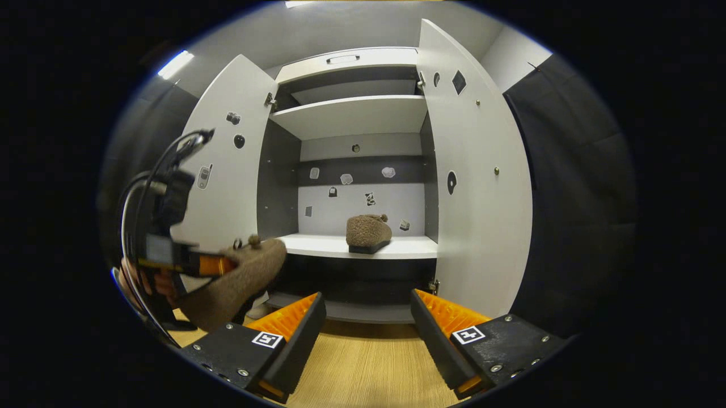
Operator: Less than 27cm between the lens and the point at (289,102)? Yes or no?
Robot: no
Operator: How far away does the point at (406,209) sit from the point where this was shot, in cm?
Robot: approx. 69.8cm
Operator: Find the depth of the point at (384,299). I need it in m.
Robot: approx. 0.475m
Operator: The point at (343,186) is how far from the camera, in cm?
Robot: approx. 72.0cm
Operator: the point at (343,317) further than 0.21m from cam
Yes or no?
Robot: yes
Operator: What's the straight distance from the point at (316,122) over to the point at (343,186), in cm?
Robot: approx. 30.4cm
